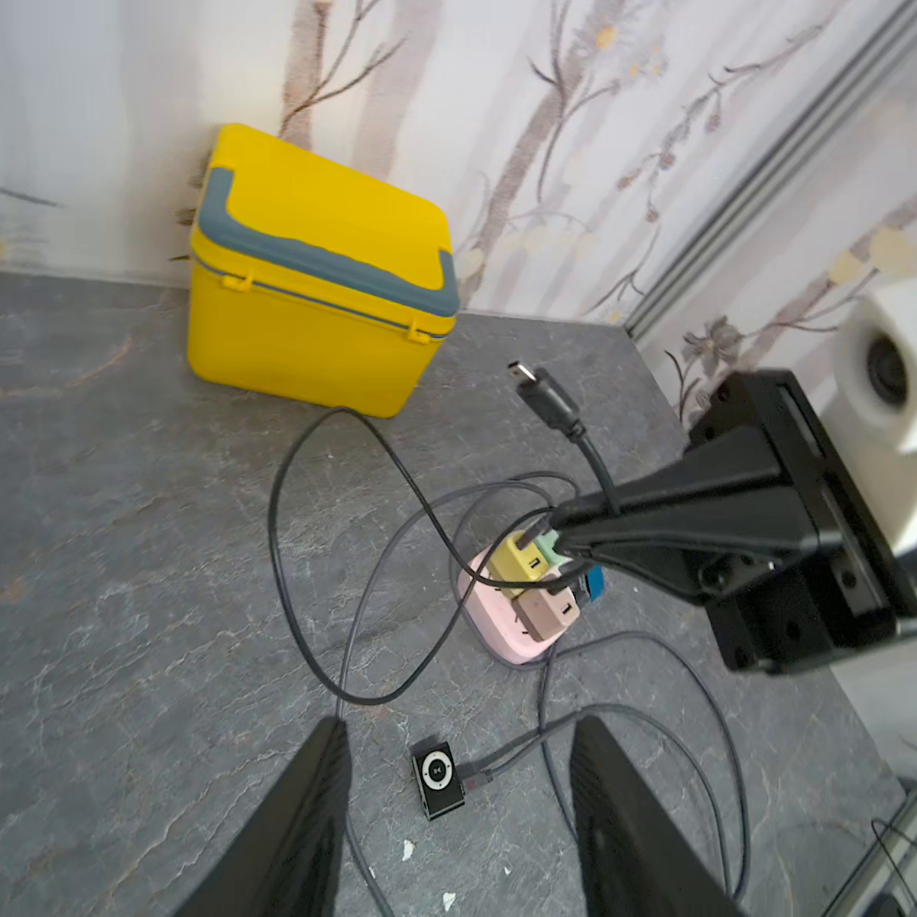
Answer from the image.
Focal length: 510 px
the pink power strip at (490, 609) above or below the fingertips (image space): above
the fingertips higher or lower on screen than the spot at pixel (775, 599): lower
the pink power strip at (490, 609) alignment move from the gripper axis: 1.2 inches right, 9.0 inches down
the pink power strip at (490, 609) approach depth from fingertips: 11.0 inches
